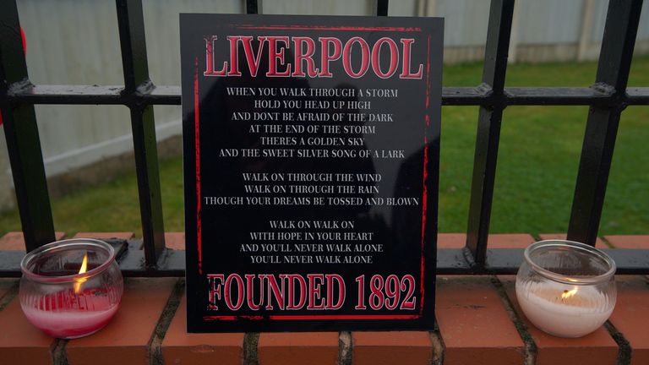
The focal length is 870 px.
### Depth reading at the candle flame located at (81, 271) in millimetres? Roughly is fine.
Approx. 695 millimetres

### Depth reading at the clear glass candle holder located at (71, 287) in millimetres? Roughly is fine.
Approx. 670 millimetres

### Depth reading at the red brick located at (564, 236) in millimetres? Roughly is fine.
Approx. 854 millimetres

